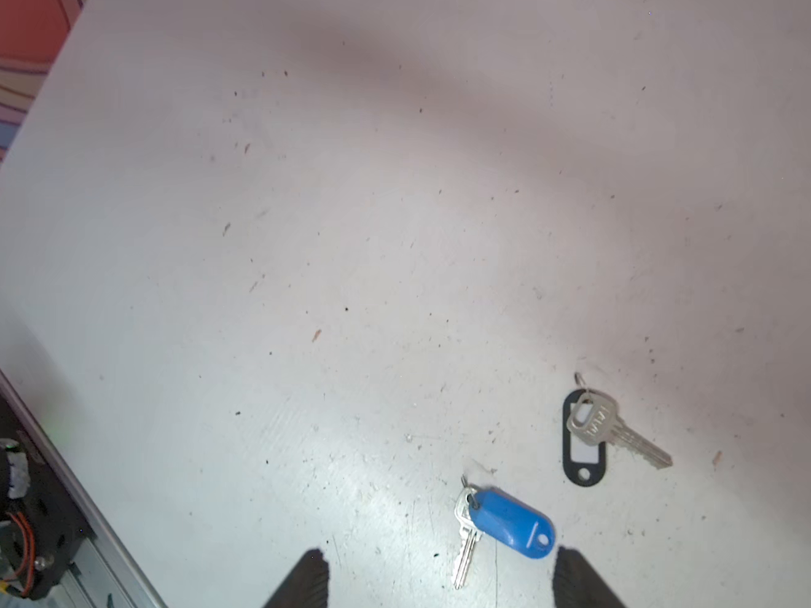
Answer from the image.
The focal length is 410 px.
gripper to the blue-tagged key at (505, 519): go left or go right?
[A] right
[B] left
A
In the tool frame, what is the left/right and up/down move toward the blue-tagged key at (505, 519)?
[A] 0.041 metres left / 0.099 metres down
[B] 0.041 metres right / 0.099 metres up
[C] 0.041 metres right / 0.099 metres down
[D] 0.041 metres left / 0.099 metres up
C
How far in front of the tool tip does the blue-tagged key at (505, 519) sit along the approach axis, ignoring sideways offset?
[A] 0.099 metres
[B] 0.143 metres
A
